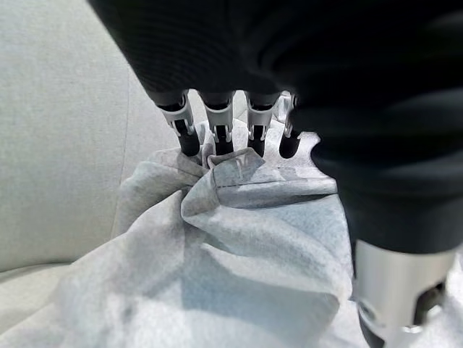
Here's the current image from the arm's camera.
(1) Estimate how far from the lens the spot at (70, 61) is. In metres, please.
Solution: That's 0.228 m.
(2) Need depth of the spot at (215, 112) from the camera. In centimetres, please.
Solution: Roughly 13.1 cm from the viewpoint.
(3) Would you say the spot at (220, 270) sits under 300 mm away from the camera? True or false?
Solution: true
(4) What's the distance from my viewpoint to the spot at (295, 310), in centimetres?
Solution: Somewhere near 10.5 cm.
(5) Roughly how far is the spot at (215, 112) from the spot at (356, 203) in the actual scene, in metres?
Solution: The distance is about 0.096 m.
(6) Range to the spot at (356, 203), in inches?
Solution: It's roughly 2.3 in from the lens.
